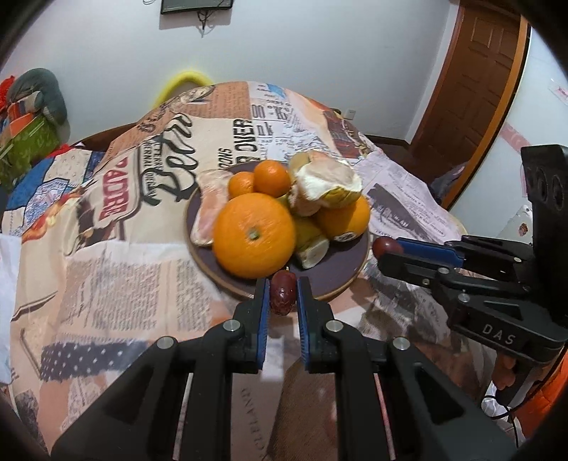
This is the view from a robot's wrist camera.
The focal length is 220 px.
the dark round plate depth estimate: 19.9 centimetres
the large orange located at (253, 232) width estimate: 6.1 centimetres
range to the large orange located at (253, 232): 15.0 centimetres
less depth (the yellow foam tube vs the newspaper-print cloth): The newspaper-print cloth
